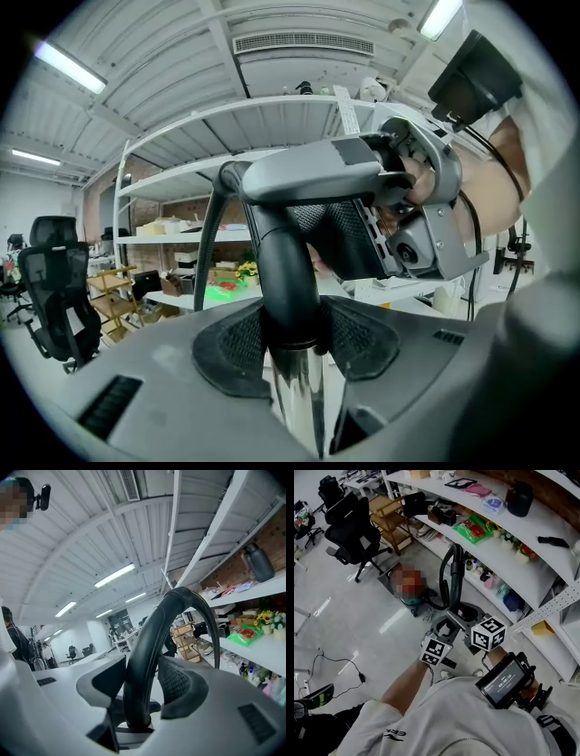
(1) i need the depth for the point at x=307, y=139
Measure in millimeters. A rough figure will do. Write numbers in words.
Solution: one thousand one hundred forty-eight millimetres
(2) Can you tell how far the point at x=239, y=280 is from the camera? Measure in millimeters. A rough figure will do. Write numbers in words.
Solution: nine hundred twenty-five millimetres
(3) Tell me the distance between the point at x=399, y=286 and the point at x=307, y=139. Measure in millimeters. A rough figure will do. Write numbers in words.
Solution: one thousand three hundred ninety-six millimetres
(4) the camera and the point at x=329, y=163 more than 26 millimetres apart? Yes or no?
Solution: yes
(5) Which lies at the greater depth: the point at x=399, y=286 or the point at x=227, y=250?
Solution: the point at x=227, y=250
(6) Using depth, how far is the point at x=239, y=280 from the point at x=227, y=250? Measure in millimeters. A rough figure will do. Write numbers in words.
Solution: four hundred eighty-two millimetres
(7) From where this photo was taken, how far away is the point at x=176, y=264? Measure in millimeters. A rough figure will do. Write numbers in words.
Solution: one thousand three hundred nineteen millimetres
